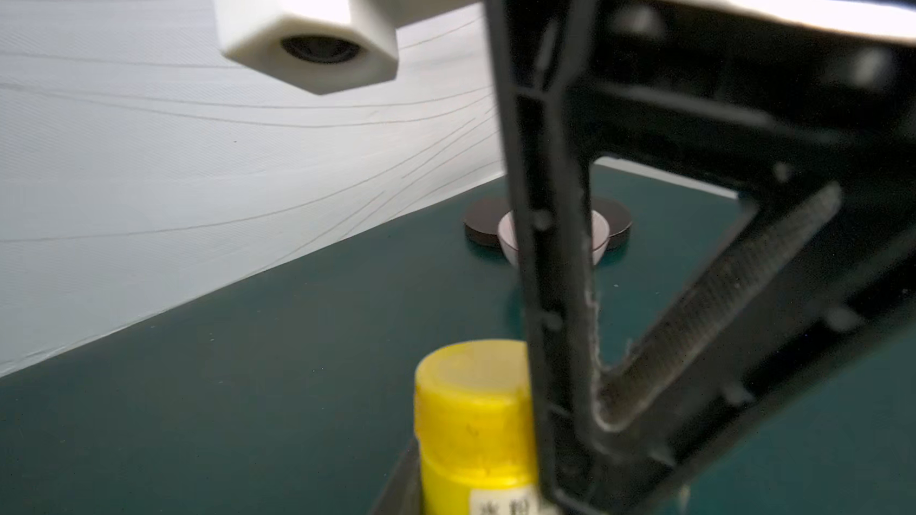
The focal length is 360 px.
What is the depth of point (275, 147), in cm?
41.5
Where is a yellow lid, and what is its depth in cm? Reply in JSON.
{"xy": [474, 419], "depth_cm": 6.6}
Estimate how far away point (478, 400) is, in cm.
6.7
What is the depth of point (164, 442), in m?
0.256
